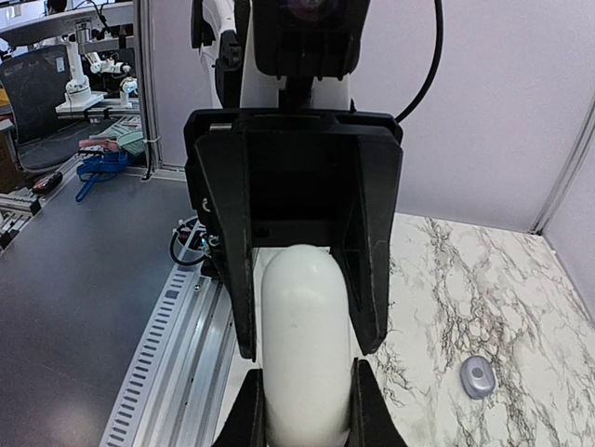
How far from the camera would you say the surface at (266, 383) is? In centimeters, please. It's roughly 7.7 cm from the lens.
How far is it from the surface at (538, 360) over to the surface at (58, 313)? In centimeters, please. Estimated: 76.6 cm.
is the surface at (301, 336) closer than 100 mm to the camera Yes
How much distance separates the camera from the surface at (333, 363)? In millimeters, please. Roughly 75 mm.
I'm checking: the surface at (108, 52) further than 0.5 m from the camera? Yes
